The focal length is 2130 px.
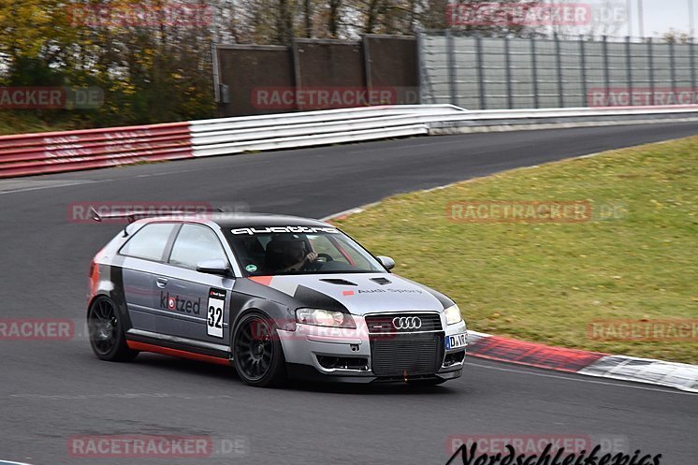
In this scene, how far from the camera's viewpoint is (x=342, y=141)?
200 feet

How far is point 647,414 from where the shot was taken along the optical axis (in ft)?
53.5

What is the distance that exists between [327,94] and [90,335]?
48.2 m

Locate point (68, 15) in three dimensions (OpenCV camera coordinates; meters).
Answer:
(-8.23, -6.38, 62.58)

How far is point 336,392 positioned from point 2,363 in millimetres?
3622

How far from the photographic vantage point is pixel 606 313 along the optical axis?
80.0 feet

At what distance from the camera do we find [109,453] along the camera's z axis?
41.6 ft

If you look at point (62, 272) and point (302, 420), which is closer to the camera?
point (302, 420)

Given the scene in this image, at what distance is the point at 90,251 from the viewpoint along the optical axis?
103ft

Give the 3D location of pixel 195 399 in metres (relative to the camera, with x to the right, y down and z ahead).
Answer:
(-1.17, 1.26, 16.17)

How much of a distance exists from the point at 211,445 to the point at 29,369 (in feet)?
19.7

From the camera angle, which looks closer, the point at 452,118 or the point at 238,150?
the point at 238,150

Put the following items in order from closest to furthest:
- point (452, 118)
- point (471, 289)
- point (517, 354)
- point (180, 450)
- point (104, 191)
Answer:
1. point (180, 450)
2. point (517, 354)
3. point (471, 289)
4. point (104, 191)
5. point (452, 118)

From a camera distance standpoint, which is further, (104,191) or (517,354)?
(104,191)

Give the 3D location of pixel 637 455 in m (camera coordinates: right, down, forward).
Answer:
(1.80, 1.39, 13.29)

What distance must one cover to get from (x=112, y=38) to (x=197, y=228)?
47.2m

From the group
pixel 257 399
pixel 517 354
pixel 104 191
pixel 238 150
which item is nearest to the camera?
pixel 257 399

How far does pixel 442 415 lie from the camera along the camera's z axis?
51.2 feet

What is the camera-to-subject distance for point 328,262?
752 inches

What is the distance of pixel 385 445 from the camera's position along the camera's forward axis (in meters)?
13.4

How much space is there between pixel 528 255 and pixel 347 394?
45.6ft

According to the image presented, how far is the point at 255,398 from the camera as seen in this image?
53.5 feet

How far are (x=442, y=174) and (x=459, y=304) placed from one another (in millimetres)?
20436
